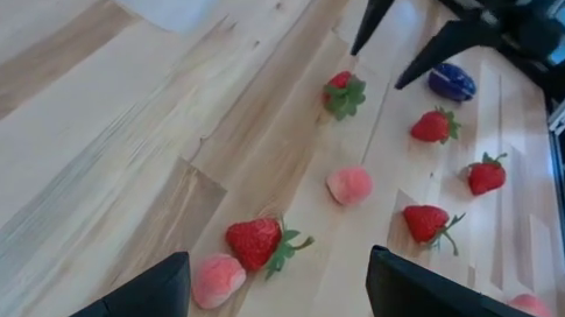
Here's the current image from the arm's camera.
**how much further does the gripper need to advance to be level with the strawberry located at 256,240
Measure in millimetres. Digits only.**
109

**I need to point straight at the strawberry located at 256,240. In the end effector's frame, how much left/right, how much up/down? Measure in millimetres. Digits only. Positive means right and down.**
-1, 45

